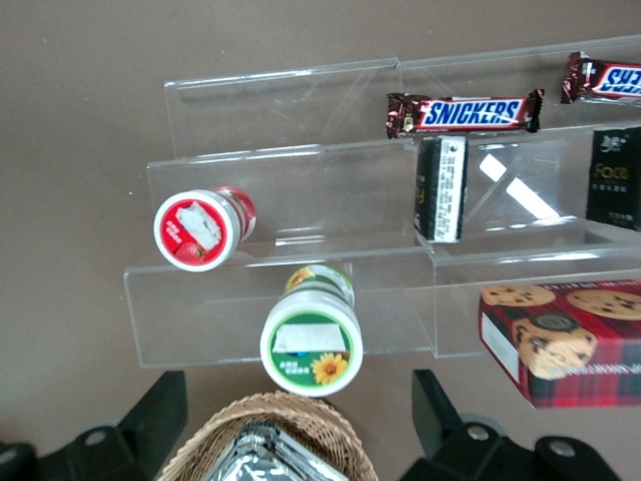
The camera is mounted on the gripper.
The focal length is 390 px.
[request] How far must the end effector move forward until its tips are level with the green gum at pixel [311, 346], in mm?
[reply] The approach depth from the fingertips to the green gum at pixel [311, 346] is about 48 millimetres.
